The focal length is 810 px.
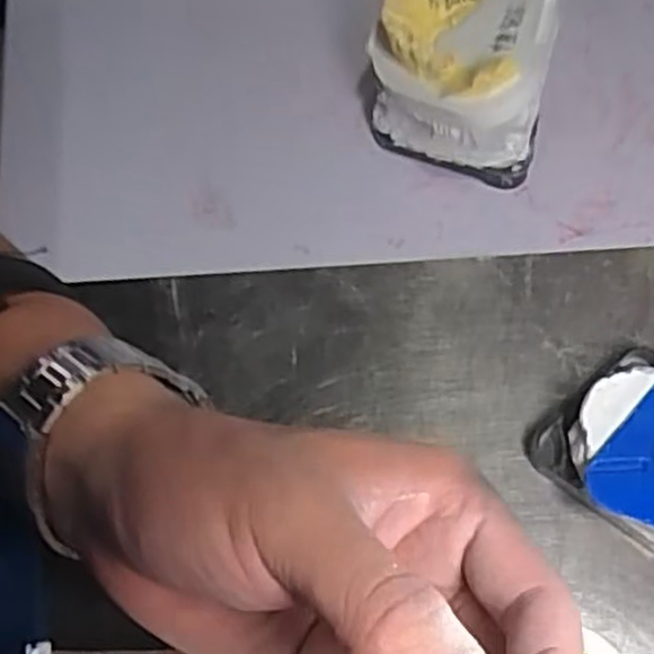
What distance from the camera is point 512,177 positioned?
350 mm

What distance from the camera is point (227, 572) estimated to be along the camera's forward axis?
0.167m

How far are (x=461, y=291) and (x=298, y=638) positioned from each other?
0.176m

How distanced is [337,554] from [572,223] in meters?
0.230

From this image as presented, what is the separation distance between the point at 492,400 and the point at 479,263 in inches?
2.39

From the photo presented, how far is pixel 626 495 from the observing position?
0.855ft

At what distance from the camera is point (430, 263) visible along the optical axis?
0.341m

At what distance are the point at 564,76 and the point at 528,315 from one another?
12.0 cm

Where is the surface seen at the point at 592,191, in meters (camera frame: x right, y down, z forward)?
(0.114, -0.055, 0.350)

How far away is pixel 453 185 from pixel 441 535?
8.08 inches

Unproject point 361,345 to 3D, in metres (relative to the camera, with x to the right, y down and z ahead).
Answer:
(0.015, 0.009, 0.326)

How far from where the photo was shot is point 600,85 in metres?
0.375

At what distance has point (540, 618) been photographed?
15.9 cm

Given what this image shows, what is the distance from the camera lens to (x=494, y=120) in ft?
1.013

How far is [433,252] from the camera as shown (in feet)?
1.124

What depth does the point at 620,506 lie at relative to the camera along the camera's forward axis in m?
0.260

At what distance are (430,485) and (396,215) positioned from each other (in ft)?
0.609

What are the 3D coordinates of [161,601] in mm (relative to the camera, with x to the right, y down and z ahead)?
(-41, 70, 202)
